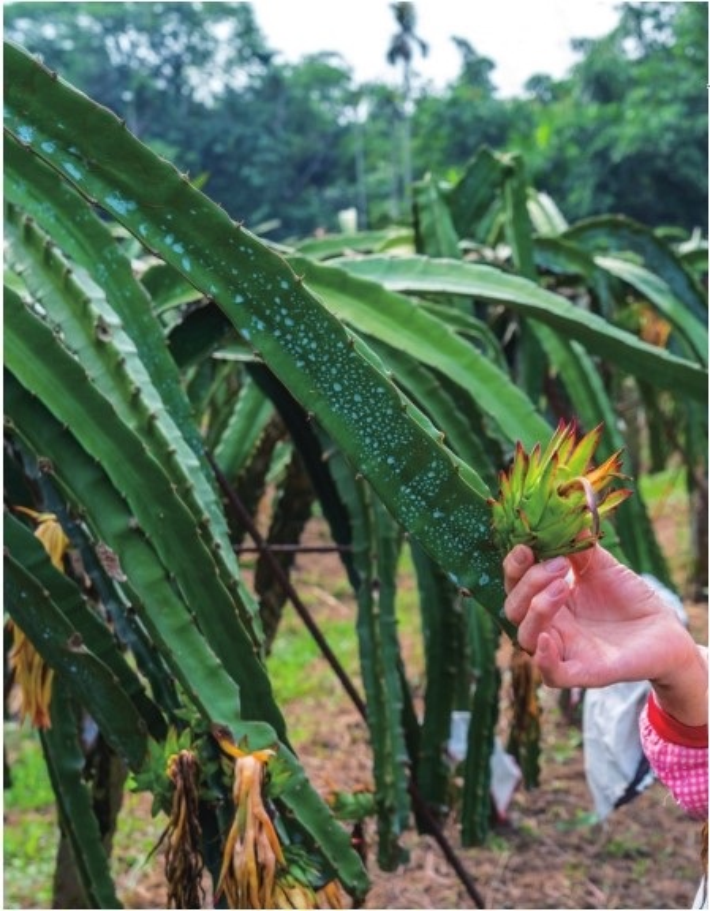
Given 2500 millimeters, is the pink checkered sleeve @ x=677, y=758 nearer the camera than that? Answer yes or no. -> yes
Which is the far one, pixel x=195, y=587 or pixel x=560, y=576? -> pixel x=195, y=587
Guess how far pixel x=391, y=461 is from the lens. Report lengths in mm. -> 985
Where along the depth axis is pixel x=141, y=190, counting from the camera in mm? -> 1025
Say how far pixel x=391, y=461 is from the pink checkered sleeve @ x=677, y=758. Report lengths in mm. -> 269
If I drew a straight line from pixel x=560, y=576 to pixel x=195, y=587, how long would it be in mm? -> 363
